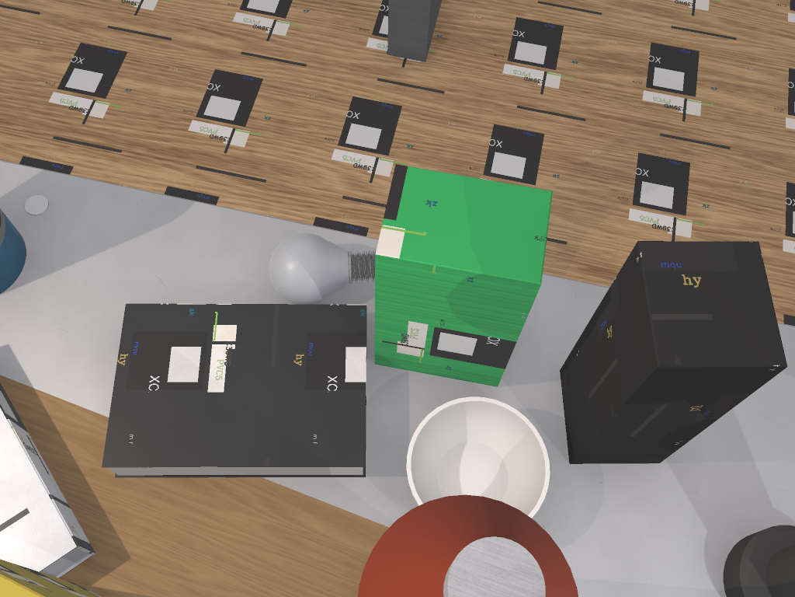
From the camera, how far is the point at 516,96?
1.550m

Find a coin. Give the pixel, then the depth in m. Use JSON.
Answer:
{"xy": [36, 205], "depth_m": 0.656}

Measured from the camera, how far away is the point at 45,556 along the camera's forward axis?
1.672 feet

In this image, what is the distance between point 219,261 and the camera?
64.1cm

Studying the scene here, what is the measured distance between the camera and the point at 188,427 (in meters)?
0.552

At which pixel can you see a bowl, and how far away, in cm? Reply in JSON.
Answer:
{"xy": [479, 455], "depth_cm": 57.7}

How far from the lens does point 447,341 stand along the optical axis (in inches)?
21.37

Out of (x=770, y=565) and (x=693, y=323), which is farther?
(x=770, y=565)

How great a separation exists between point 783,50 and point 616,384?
4.669ft

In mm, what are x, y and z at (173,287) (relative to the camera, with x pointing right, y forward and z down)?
(-174, 631, -9)

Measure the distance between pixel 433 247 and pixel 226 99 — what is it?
46.41 inches

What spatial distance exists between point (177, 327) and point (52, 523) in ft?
0.497

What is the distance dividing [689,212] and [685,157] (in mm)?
119

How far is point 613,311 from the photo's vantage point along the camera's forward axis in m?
0.473

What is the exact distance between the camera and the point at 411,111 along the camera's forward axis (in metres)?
1.528

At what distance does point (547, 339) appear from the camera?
0.621 m

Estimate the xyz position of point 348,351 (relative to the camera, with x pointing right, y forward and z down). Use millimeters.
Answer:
(-35, 578, 38)

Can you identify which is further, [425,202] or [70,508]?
[70,508]

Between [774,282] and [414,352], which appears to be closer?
[414,352]
